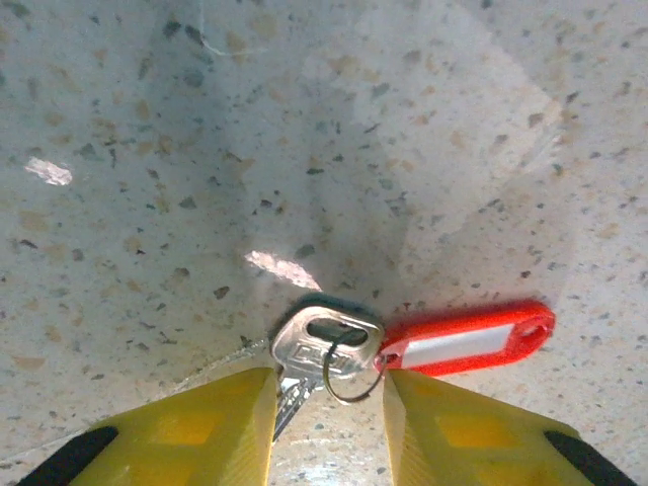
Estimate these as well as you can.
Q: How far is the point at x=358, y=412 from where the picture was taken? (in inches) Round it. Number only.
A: 4
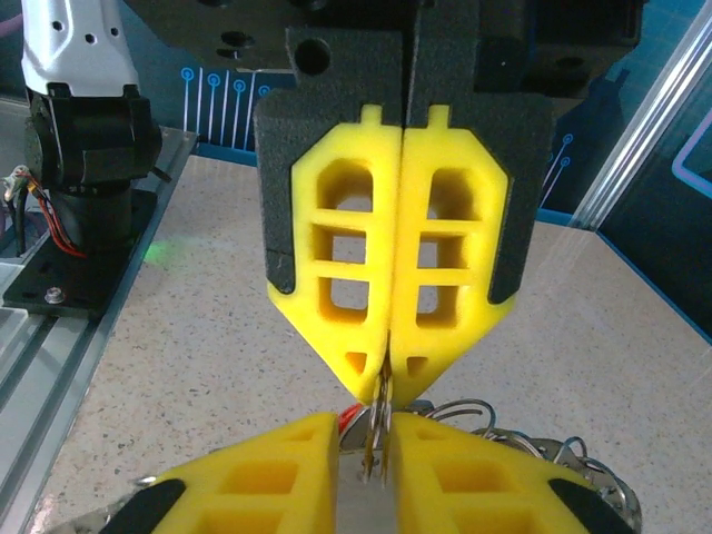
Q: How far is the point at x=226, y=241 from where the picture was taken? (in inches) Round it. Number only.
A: 19
